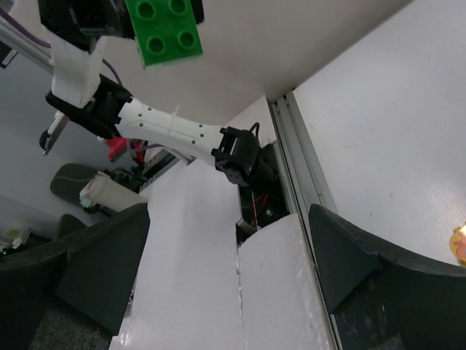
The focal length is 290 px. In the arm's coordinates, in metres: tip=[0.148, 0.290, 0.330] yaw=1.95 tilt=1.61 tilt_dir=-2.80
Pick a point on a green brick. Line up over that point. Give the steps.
Green brick: at (164, 23)
Spot straight below the gripper: (408, 333)
Gap right in the picture ≈ 0.020 m, after correcting for the viewing angle (in raw pixels, the point is left of the landing spot)
Gap up in the picture ≈ 0.063 m
Picture right, in the arm's axes = (cos(yaw), sin(yaw)) = (cos(1.95), sin(1.95)) = (-0.370, 0.929)
Picture up, in the arm's axes = (-sin(yaw), cos(yaw)) = (-0.929, -0.370)
Move = gap right × picture right + gap up × picture up = 0.020 × (-0.370, 0.929) + 0.063 × (-0.929, -0.370) = (-0.066, -0.005) m
New position = tip + move = (0.148, 0.290) + (-0.066, -0.005) = (0.082, 0.285) m
Distance to move = √((-0.066)² + (-0.005)²) = 0.066 m
Lined up before the move (within 0.02 m)? 0.066 ≥ 0.02, so no
